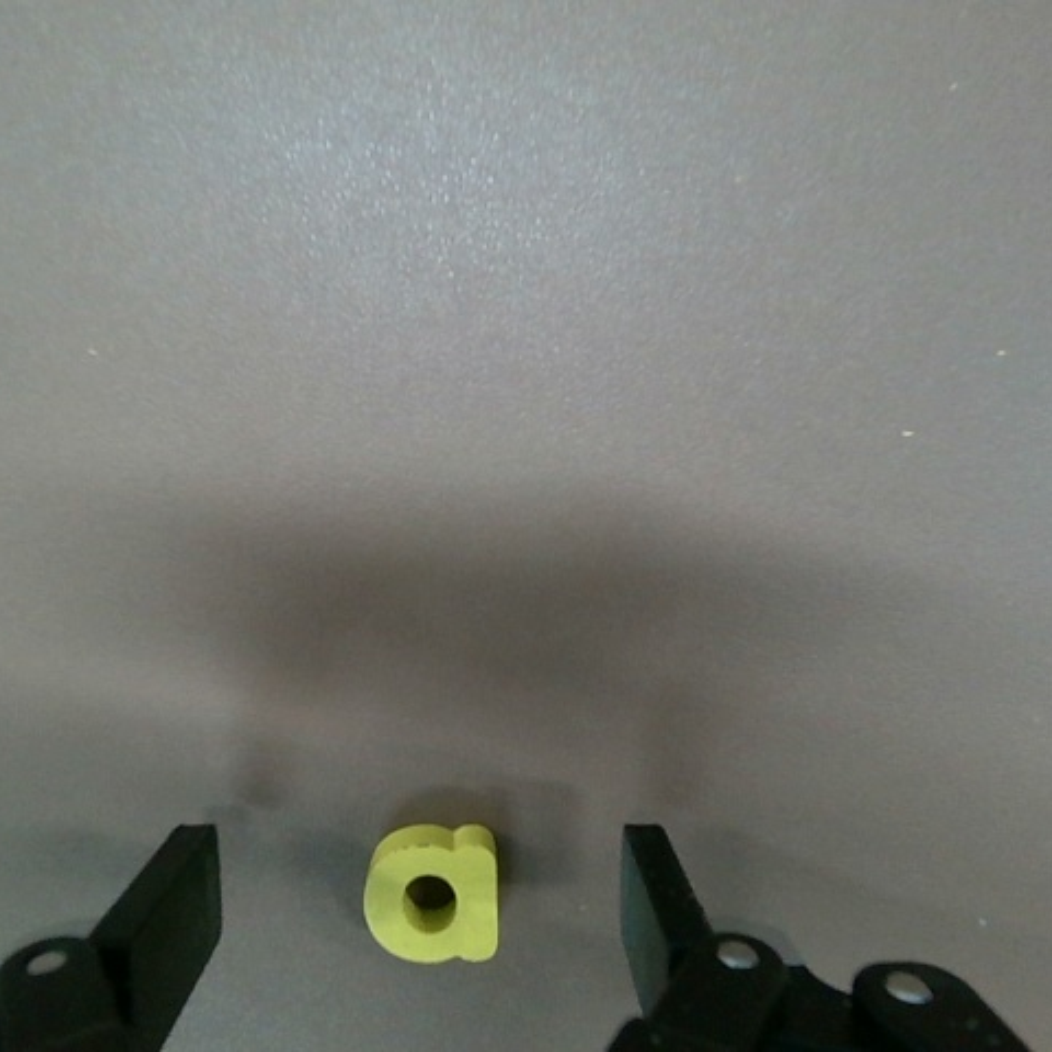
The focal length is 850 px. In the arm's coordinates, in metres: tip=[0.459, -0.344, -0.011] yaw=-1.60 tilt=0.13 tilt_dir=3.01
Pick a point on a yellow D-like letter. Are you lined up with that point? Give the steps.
Yellow D-like letter: at (430, 886)
Spot straight below the gripper: (420, 856)
Error right in the image ≈ 0.002 m
Error up in the image ≈ -0.004 m
Image right, in the arm's axes = (cos(yaw), sin(yaw)) = (cos(-1.60), sin(-1.60)) = (-0.029, -1.000)
Image up, in the arm's axes = (-sin(yaw), cos(yaw)) = (1.000, -0.029)
Move = error right × image right + error up × image up = 0.002 × (-0.029, -1.000) + (-0.004) × (1.000, -0.029) = (-0.004, -0.002) m
New position = tip + move = (0.459, -0.344) + (-0.004, -0.002) = (0.455, -0.346) m
Length of the move = √((-0.004)² + (-0.002)²) = 0.004 m
Lined up (within 0.02 m)? 0.004 < 0.02, so yes
